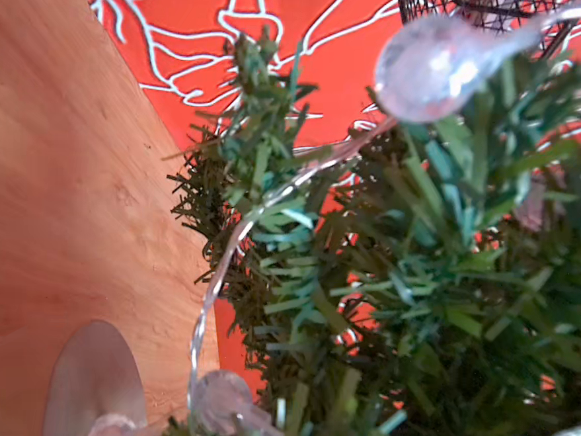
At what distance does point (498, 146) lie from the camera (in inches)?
4.30

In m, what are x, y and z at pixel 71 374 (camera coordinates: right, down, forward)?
(-0.084, 0.057, 0.154)

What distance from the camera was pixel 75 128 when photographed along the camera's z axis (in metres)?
0.31

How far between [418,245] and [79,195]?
0.26 m

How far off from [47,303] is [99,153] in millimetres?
154

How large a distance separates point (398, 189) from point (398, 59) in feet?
0.09

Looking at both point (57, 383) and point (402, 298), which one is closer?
point (402, 298)

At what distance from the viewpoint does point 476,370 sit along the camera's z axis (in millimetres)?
120

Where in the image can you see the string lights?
[419,77]

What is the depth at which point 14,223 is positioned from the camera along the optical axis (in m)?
0.21

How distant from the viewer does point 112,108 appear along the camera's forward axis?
0.40 m

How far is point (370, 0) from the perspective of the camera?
0.54m

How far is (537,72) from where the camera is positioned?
4.19 inches

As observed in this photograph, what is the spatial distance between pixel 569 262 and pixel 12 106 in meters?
0.26

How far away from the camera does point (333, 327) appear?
0.405 feet

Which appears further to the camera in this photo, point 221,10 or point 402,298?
point 221,10

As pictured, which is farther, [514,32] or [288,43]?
[288,43]

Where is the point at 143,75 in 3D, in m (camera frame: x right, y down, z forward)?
(-0.181, -0.165, 0.538)
